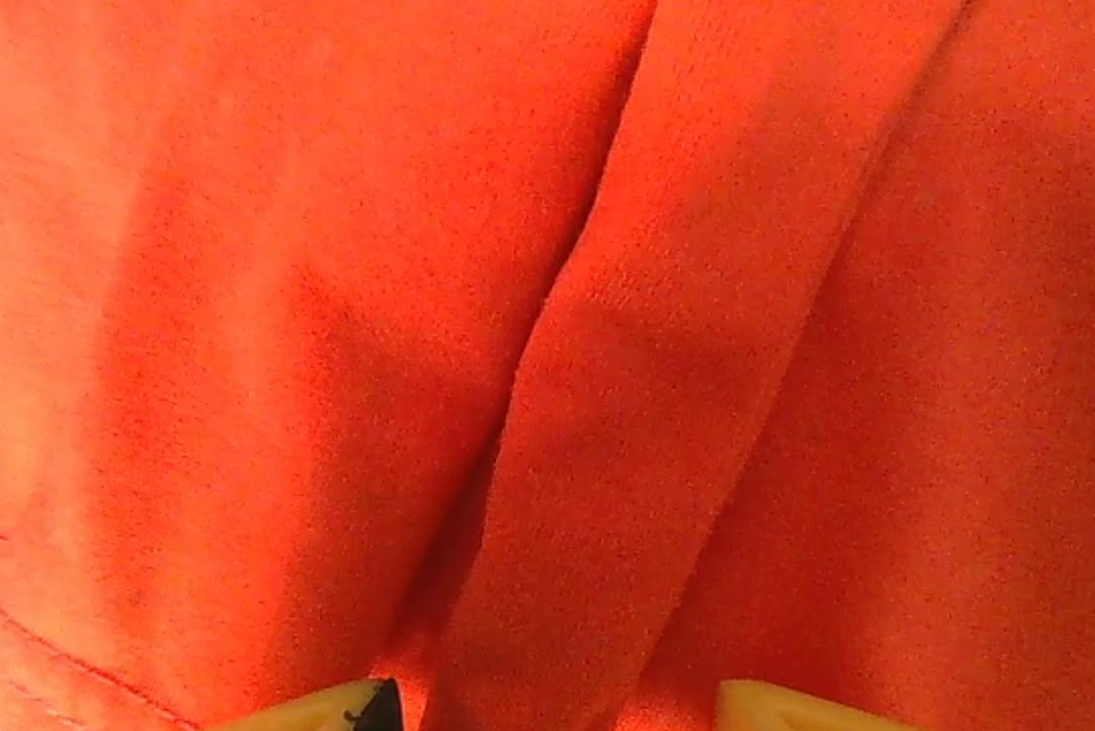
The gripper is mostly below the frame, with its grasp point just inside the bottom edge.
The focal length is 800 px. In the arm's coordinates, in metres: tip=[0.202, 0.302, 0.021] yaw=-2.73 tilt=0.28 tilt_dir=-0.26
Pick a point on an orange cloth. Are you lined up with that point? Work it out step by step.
Orange cloth: pixel (571, 327)
Where the gripper would land: (556, 718)
Gap right in the picture ≈ 0.001 m
Gap up in the picture ≈ 0.047 m
Picture right, in the arm's axes = (cos(yaw), sin(yaw)) = (cos(-2.73), sin(-2.73)) = (-0.916, -0.400)
Picture up, in the arm's axes = (-sin(yaw), cos(yaw)) = (0.400, -0.916)
Move = gap right × picture right + gap up × picture up = 0.001 × (-0.916, -0.400) + 0.047 × (0.400, -0.916) = (0.018, -0.043) m
New position = tip + move = (0.202, 0.302) + (0.018, -0.043) = (0.220, 0.259) m
Length of the move = √(0.018² + (-0.043)²) = 0.047 m
Lined up (within 0.02 m)? 0.047 ≥ 0.02, so no
